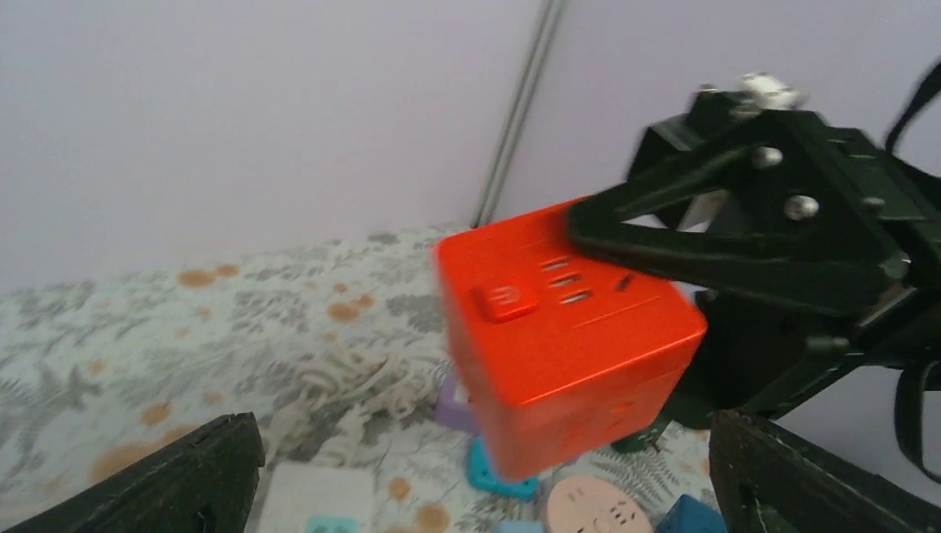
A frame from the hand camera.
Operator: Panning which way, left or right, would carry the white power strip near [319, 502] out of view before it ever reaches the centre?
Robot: right
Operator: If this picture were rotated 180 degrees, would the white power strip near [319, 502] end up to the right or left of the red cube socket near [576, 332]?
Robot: right
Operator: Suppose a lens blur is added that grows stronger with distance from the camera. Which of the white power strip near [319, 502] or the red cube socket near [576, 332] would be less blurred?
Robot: the red cube socket
